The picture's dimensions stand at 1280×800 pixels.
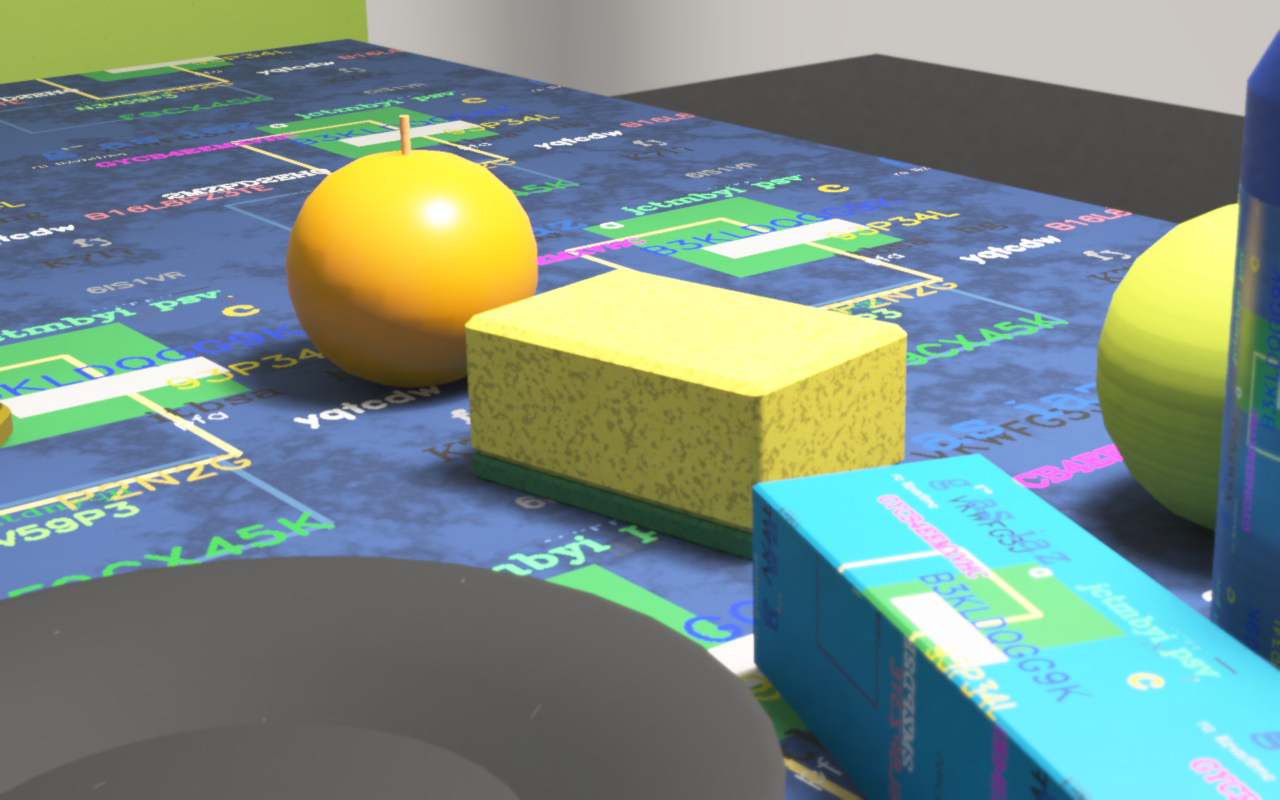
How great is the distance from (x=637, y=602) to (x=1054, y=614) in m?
0.119

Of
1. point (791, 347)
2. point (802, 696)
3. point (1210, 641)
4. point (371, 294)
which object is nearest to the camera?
point (1210, 641)

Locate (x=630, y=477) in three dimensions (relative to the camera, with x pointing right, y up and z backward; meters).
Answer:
(-0.002, -0.017, -0.468)

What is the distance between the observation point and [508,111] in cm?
93.8

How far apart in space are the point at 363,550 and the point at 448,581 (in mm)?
69

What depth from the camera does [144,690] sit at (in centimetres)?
38.0

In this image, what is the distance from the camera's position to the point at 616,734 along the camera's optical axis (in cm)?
35.3

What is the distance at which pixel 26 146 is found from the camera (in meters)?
0.888

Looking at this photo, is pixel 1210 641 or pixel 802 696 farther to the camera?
pixel 802 696

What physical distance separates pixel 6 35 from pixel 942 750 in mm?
824

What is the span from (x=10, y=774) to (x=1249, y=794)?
0.203 meters

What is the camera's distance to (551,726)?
36.2 cm

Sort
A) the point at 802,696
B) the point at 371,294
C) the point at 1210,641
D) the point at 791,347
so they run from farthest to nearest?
the point at 371,294
the point at 791,347
the point at 802,696
the point at 1210,641

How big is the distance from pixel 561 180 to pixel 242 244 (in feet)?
0.450

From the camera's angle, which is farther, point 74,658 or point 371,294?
point 371,294

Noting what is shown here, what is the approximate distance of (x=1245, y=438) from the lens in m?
0.345

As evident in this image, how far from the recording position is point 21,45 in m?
1.036

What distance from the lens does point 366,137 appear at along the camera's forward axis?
0.890 m

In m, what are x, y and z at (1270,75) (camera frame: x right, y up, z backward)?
(0.098, 0.050, -0.330)

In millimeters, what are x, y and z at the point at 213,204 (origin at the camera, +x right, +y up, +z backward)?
(-156, 72, -779)

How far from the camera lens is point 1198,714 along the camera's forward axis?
11.84 inches

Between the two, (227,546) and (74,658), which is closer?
(74,658)

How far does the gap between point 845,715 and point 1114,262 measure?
1.148ft
